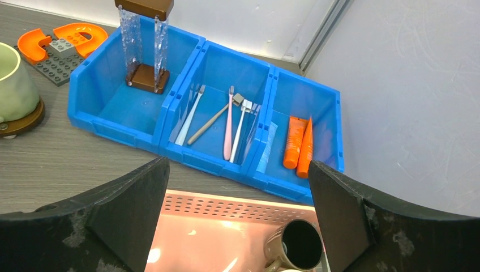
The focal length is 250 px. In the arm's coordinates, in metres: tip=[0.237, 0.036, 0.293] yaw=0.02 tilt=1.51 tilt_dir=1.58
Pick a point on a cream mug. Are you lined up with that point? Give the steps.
Cream mug: pixel (18, 92)
Where the gripper would land, going straight down: (191, 253)
Gap right in the picture ≈ -0.280 m
Gap up in the picture ≈ 0.184 m
Picture right, in the arm's axes = (cos(yaw), sin(yaw)) = (cos(0.02), sin(0.02)) = (1.000, 0.020)
Picture up, in the arm's axes = (-sin(yaw), cos(yaw)) = (-0.020, 1.000)
Move = gap right × picture right + gap up × picture up = -0.280 × (1.000, 0.020) + 0.184 × (-0.020, 1.000) = (-0.284, 0.178) m
New position = tip + move = (0.237, 0.036) + (-0.284, 0.178) = (-0.047, 0.214) m
Length of the move = √((-0.284)² + 0.178²) = 0.335 m
Lined up (within 0.02 m)? 0.335 ≥ 0.02, so no
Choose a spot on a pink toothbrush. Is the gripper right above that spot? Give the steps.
Pink toothbrush: pixel (227, 144)
Where the gripper would land, going straight down: (191, 253)
Gap right in the picture ≈ 0.046 m
Gap up in the picture ≈ 0.201 m
Picture right, in the arm's axes = (cos(yaw), sin(yaw)) = (cos(0.02), sin(0.02)) = (1.000, 0.020)
Picture up, in the arm's axes = (-sin(yaw), cos(yaw)) = (-0.020, 1.000)
Move = gap right × picture right + gap up × picture up = 0.046 × (1.000, 0.020) + 0.201 × (-0.020, 1.000) = (0.042, 0.202) m
New position = tip + move = (0.237, 0.036) + (0.042, 0.202) = (0.279, 0.238) m
Length of the move = √(0.042² + 0.202²) = 0.206 m
Lined up (within 0.02 m)? 0.206 ≥ 0.02, so no
